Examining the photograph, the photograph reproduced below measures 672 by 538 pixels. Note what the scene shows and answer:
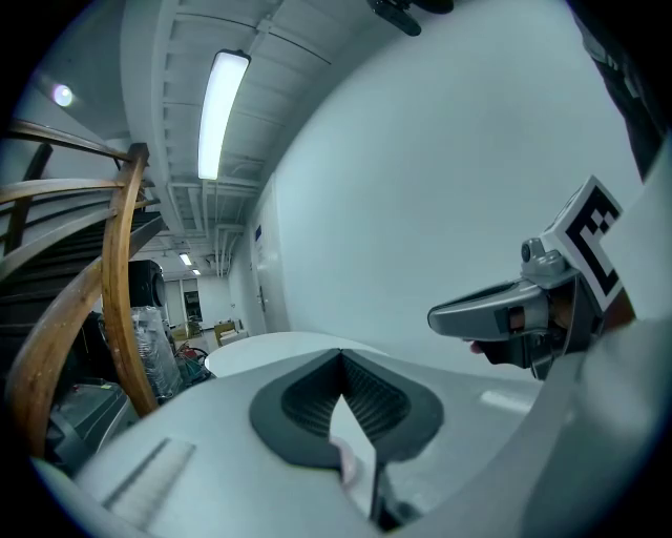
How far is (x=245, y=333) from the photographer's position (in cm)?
312.7

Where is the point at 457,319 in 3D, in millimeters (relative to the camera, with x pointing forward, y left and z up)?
(120, -107, -44)

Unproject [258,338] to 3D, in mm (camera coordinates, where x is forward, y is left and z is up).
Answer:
(888, 494, -423)

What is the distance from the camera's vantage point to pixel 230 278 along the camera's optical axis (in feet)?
11.38

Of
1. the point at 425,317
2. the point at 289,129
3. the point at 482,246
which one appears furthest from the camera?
the point at 289,129

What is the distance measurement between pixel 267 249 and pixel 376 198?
122.1cm

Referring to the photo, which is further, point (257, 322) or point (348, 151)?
point (257, 322)

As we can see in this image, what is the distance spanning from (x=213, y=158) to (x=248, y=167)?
0.60 m

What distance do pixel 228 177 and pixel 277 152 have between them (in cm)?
58.3

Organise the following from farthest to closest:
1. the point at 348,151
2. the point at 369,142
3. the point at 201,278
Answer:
the point at 201,278, the point at 348,151, the point at 369,142

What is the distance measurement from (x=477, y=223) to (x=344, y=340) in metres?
0.67

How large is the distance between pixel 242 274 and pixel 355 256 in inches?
108.11

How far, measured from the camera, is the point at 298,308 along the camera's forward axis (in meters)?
1.06

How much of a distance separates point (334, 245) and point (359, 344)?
455mm

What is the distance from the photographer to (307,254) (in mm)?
915

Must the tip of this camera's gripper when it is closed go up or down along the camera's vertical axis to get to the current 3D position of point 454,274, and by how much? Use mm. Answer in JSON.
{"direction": "up", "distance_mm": 43}

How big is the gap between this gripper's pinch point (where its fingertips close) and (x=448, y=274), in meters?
0.41

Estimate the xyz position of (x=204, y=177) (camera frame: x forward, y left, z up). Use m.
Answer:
(1.041, 1.190, 0.838)

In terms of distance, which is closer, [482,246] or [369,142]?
[482,246]

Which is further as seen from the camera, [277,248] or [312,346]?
[277,248]

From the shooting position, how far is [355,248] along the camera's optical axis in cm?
64.1

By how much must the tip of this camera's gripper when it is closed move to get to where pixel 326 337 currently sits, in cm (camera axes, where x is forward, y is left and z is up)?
(67.1, 7.0, -29.1)

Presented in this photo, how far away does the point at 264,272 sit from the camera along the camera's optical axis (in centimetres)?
159.5

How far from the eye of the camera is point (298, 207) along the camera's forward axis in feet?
3.09

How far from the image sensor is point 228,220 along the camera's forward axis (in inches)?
85.02

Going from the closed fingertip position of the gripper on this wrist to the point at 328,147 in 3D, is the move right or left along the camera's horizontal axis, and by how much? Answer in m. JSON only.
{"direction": "left", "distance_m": 0.059}

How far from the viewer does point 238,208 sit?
1.98 m
